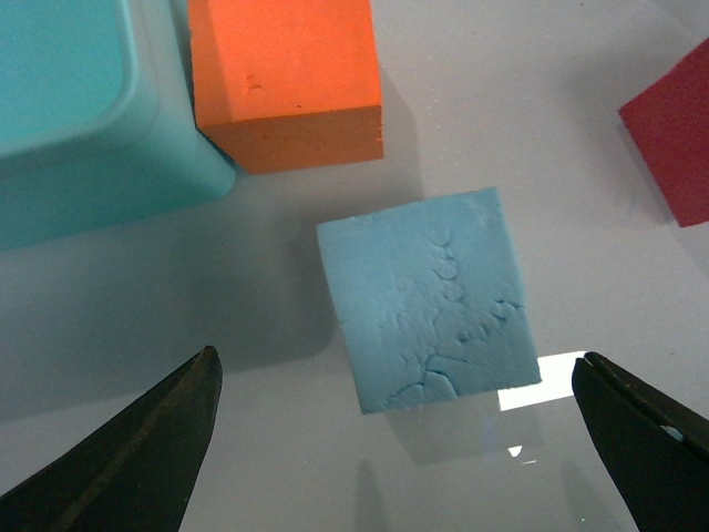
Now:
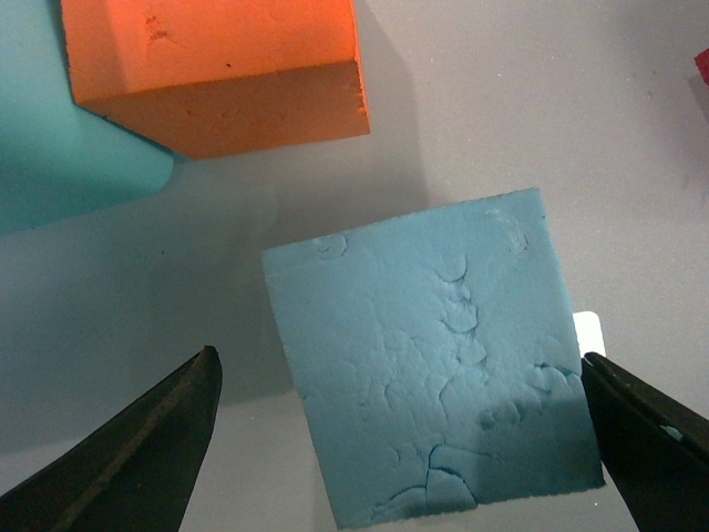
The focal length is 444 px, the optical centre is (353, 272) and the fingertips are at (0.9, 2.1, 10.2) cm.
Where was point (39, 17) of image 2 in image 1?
[182, 75]
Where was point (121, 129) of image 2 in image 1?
[214, 147]
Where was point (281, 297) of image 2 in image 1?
[329, 254]
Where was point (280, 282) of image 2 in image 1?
[329, 244]
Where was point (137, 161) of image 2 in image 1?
[218, 172]
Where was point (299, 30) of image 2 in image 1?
[345, 85]
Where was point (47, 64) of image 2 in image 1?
[181, 103]
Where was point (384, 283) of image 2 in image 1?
[397, 246]
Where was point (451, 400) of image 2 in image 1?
[440, 324]
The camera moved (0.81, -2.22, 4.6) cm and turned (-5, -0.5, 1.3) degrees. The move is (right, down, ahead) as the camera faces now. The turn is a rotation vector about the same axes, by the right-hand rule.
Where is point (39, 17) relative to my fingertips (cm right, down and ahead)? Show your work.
In image 1: (182, 75)
Lens distortion: small
Without the rotation = (182, 75) rotated by (5, 0.5, -1.3) degrees = (174, 32)
Shift in x = 174 − 39 = 135 px
Pixels from centre = 174 − 353 = -179 px
Depth = (focal length × move right − pixels from centre × move ahead) / shift = (444 × 0.81 − (-179) × 4.6) / 135 = (359.64 − (-823.4)) / 135 = 1183.04 / 135 = 8.8 cm
Right of the camera = (x − centre x) × depth / focal length = (39 − 353) × 8.8 / 444 = -6.2 cm
Down from the camera = (y − centre y) × depth / focal length = (17 − 272) × 8.8 / 444 = -5.1 cm
Offset = (right, down, depth) − fingertips = (-6.2, -5.1, 8.8) − (0.9, 2.1, 10.2) = (-7.1, -7.2, -1.4) cm
If I closed now, would that point be between the fingertips? no
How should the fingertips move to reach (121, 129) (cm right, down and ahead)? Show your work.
In image 1: (214, 147)
Lens distortion: small
Without the rotation = (214, 147) rotated by (5, 0.5, -1.3) degrees = (211, 108)
Shift in x = 211 − 121 = 90 px
Pixels from centre = 211 − 353 = -142 px
Depth = (focal length × move right − pixels from centre × move ahead) / shift = (444 × 0.81 − (-142) × 4.6) / 90 = (359.64 − (-653.2)) / 90 = 1012.84 / 90 = 11.3 cm
Right of the camera = (x − centre x) × depth / focal length = (121 − 353) × 11.3 / 444 = -5.9 cm
Down from the camera = (y − centre y) × depth / focal length = (129 − 272) × 11.3 / 444 = -3.6 cm
Offset = (right, down, depth) − fingertips = (-5.9, -3.6, 11.3) − (0.9, 2.1, 10.2) = (-6.8, -5.7, 1.1) cm
If I closed now, would that point be between the fingertips? no
